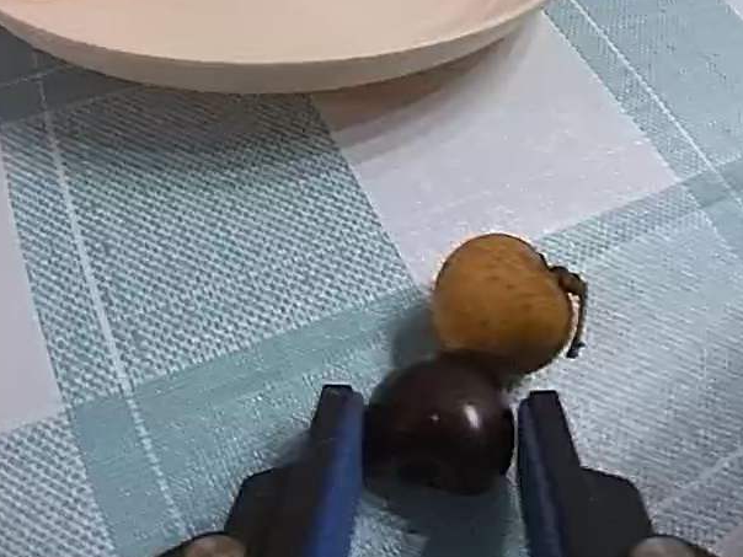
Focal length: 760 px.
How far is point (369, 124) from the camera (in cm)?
20.2
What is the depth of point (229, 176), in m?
0.18
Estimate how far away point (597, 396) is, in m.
0.17
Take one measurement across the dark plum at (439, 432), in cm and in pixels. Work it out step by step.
Actual span ≈ 2.7 cm
Opposite edges: (429, 489), (454, 355)
Apparent span = √((454 − 429)² + (489 − 355)²) = 136 px
